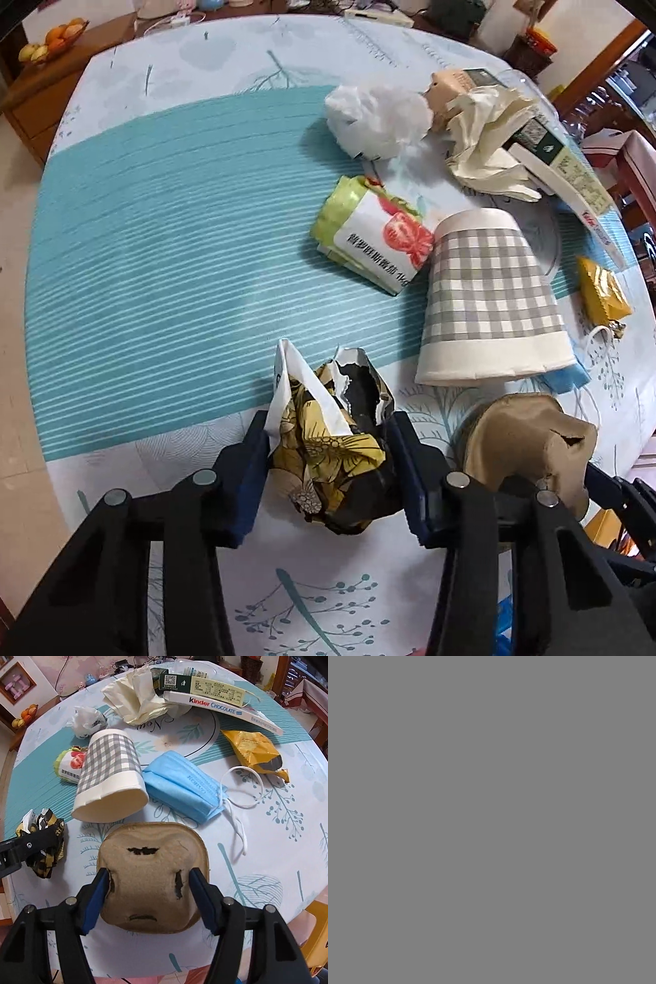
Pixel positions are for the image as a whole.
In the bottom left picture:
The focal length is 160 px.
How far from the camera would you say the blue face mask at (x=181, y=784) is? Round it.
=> That's 0.14 metres.
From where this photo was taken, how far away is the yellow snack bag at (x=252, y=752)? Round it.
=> The depth is 0.14 metres.
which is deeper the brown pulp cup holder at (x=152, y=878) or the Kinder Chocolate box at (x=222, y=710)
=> The Kinder Chocolate box is farther.
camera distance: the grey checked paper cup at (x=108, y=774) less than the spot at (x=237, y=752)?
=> yes
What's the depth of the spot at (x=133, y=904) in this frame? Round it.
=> 0.10 metres from the camera.
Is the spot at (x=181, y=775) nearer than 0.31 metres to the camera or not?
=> yes
